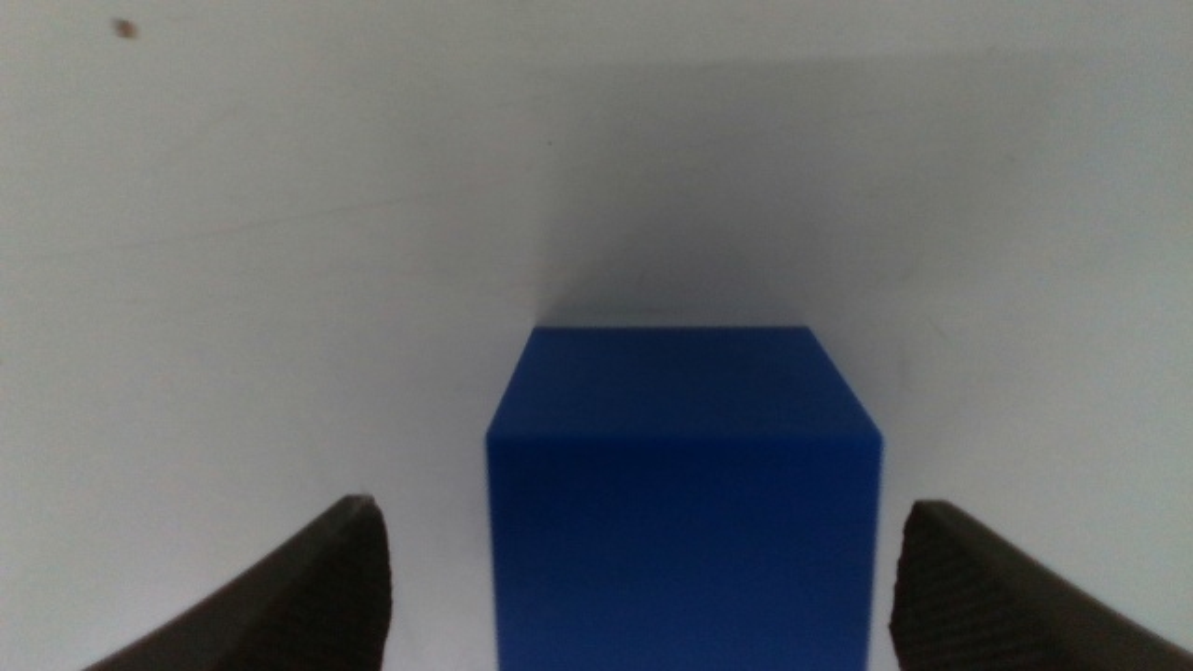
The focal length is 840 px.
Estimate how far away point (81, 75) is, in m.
0.17
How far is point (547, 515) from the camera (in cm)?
11.8
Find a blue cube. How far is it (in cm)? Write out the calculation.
Pixel: (681, 489)
Edge pixels: (489, 499), (878, 499)
Apparent size = 878 - 489 = 389 px
True size ≈ 5.5 cm
Distance = focal length * true size / apparent size = 840 * 5.5 / 389 = 11.9 cm
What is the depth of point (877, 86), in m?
0.15
